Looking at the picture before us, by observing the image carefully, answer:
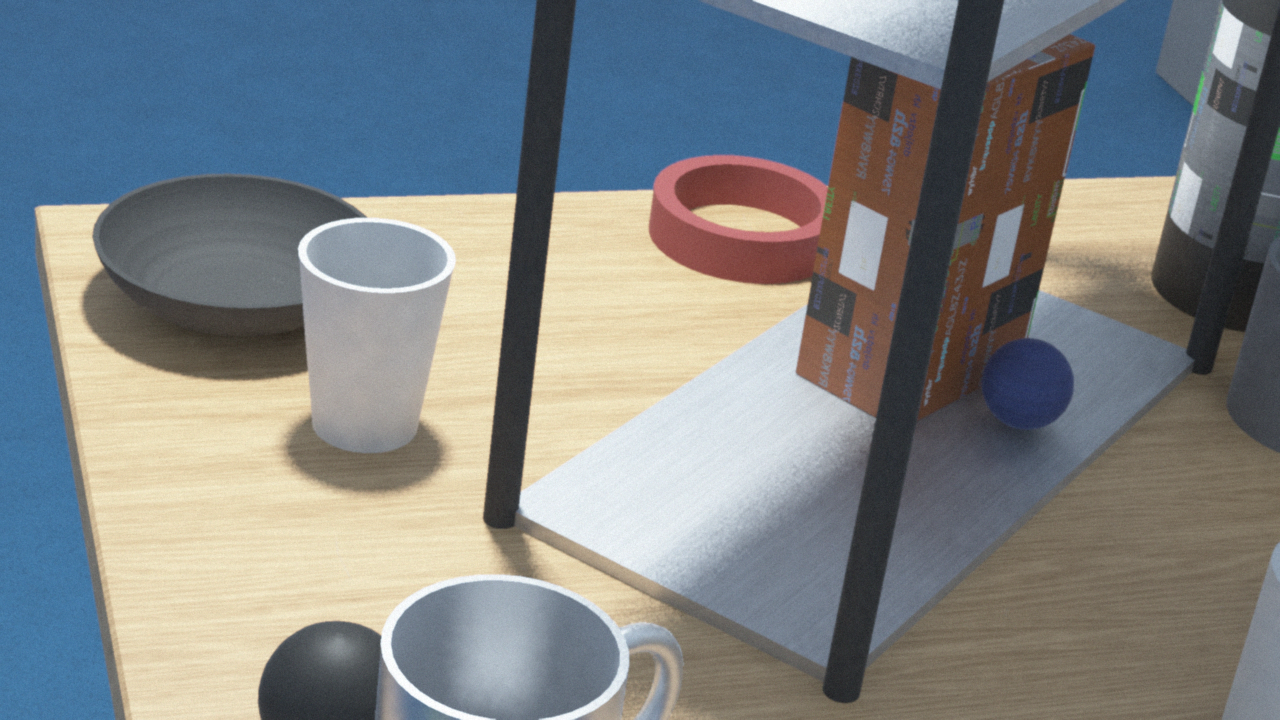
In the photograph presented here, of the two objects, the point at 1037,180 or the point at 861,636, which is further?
the point at 1037,180

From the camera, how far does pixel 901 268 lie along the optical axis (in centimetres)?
104.8

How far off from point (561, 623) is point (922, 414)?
321 millimetres

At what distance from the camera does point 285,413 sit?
104.3cm

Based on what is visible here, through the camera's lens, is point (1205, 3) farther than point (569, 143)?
Yes

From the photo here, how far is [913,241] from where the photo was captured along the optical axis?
2.690ft

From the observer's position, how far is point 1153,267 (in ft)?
4.121

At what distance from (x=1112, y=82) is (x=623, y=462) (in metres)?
2.189

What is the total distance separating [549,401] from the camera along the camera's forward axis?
107.8cm

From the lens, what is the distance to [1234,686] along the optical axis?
0.905 meters

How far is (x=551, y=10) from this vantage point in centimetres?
87.3

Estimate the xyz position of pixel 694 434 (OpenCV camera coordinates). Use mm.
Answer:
(24, 33, 1055)

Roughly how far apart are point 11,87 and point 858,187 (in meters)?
1.838

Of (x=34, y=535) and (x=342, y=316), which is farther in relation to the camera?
(x=34, y=535)

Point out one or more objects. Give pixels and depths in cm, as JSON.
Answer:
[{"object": "ball", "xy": [1027, 383], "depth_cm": 106.6}, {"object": "box", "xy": [986, 232], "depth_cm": 105.8}]

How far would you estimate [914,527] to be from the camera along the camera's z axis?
3.319 feet

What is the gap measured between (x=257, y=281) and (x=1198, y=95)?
475 millimetres

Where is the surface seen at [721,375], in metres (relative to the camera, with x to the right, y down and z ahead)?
(0.037, 0.007, 1.102)
